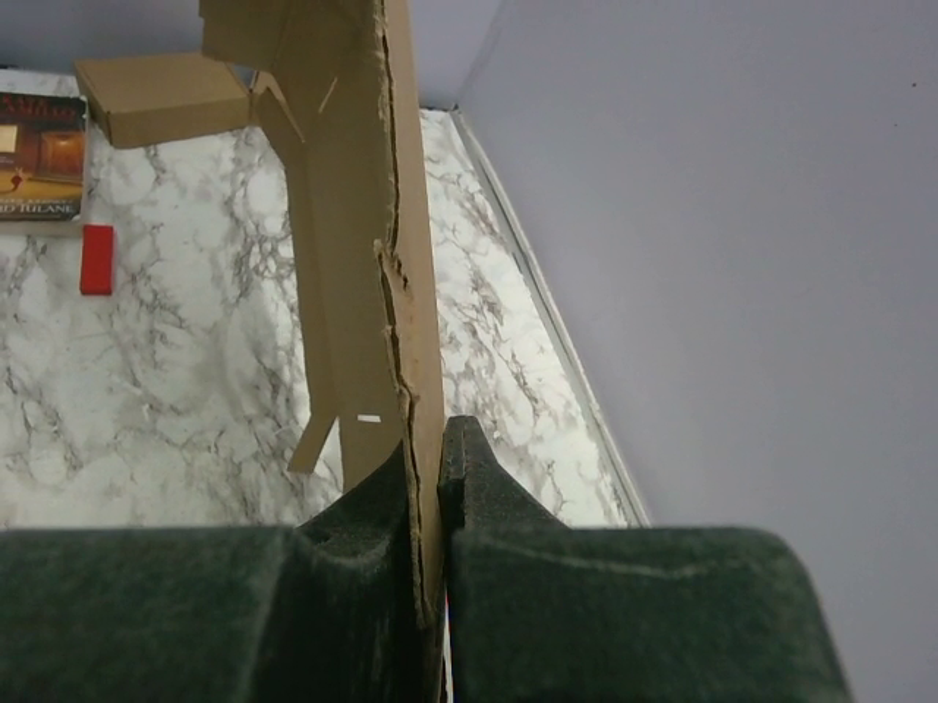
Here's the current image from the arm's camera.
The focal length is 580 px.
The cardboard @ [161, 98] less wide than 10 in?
Yes
